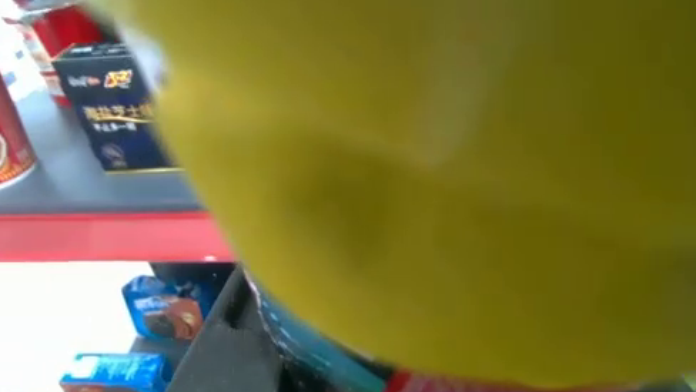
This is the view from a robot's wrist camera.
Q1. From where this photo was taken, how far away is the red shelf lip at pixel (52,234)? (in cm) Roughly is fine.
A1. 40 cm.

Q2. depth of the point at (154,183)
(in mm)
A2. 406 mm.

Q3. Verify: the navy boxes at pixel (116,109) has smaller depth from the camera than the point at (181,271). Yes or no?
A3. Yes.

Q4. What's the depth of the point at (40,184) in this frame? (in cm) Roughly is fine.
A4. 41 cm.

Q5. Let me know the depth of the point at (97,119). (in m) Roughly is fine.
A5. 0.39 m.

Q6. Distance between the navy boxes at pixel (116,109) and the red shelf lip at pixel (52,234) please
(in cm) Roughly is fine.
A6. 12 cm.

